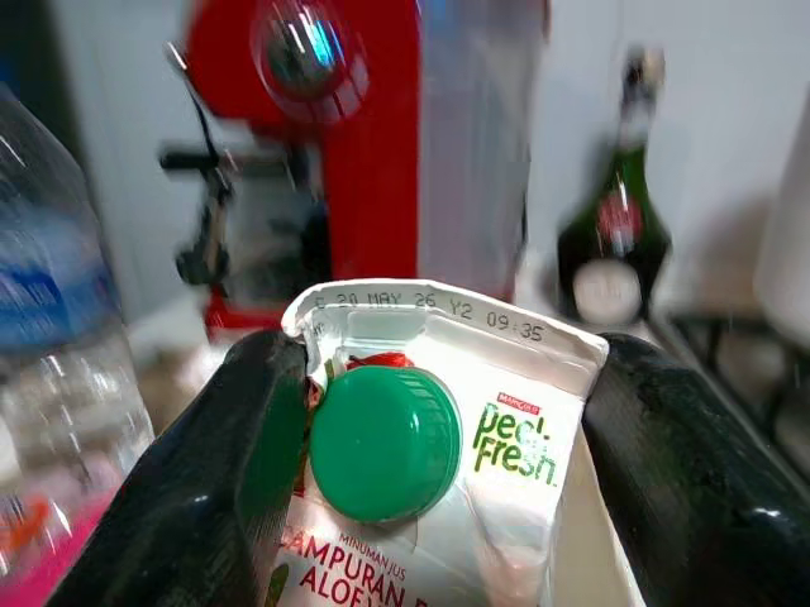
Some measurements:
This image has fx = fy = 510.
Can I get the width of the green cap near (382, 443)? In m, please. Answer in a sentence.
The estimated width of the green cap near (382, 443) is 0.026 m.

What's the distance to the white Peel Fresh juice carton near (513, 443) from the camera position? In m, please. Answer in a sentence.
The camera sees the white Peel Fresh juice carton near (513, 443) at a depth of 0.090 m.

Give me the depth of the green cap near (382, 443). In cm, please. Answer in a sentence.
The distance between the lens and the green cap near (382, 443) is 8.2 cm.

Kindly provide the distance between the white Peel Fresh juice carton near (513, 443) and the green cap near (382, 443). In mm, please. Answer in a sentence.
The actual distance between the white Peel Fresh juice carton near (513, 443) and the green cap near (382, 443) is close to 24 mm.

